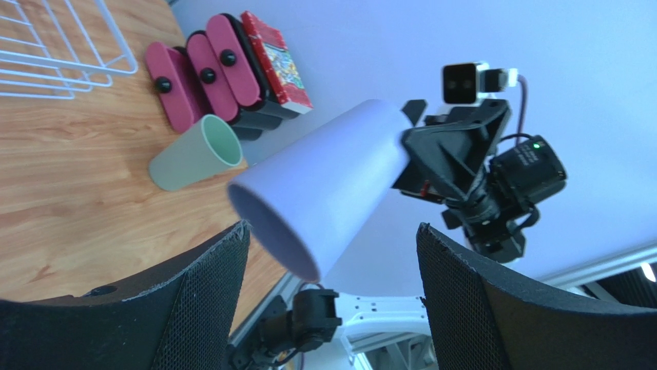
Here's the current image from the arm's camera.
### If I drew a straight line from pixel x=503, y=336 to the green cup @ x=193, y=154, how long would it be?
around 48.6 centimeters

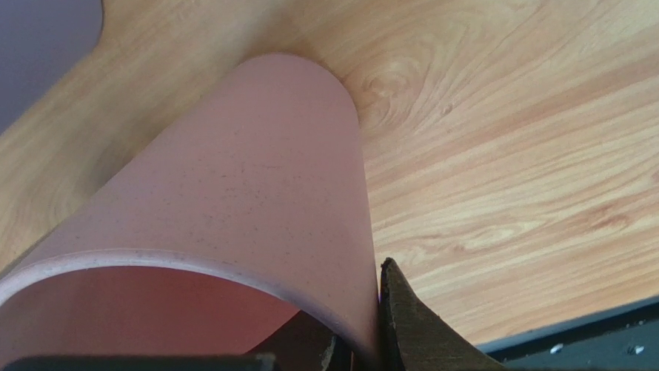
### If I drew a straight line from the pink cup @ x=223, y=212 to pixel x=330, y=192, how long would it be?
around 3.1 centimeters

